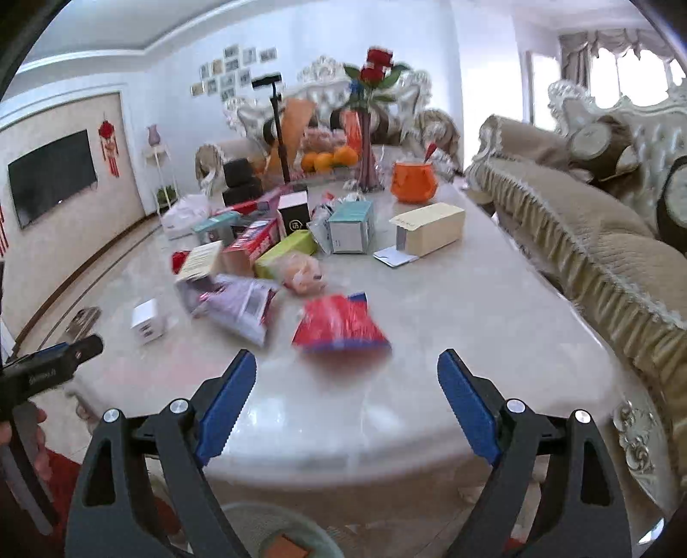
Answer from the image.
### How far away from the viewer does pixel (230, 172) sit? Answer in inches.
approx. 24.8in

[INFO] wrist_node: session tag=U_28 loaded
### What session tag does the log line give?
The session tag in the log line is U_28.

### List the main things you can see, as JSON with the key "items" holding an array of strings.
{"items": ["table", "red packet", "purple packet", "small boxes", "orange pumpkin-like bucket", "red roses in a vase", "orange fruit", "sofas", "cushions", "wall-mounted TV", "picture frames", "red hanging decoration", "curtains"]}

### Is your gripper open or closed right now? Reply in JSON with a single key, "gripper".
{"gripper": "open"}

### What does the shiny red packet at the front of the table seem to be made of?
Thin plastic film

